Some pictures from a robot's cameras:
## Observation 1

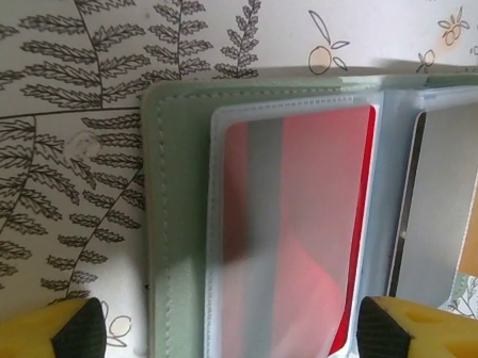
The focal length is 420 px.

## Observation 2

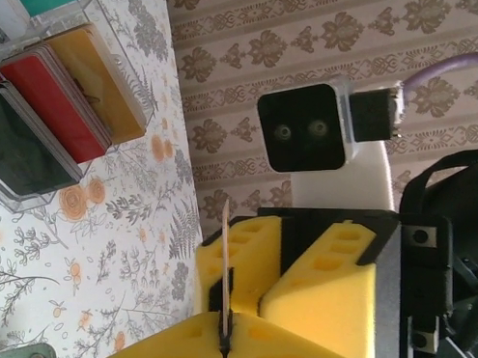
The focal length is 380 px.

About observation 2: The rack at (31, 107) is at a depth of 23.7 centimeters.
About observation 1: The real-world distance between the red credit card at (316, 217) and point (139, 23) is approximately 7.3 centimeters.
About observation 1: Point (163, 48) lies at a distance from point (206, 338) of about 7.3 centimeters.
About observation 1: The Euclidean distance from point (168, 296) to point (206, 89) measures 5.1 centimeters.
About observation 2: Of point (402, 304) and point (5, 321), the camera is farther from point (5, 321).
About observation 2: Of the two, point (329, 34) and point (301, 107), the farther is point (329, 34).
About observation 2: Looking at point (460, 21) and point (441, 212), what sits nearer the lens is point (441, 212).
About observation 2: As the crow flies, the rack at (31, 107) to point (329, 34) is 58.1 centimeters.
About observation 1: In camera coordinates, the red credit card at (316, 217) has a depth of 12.3 centimeters.
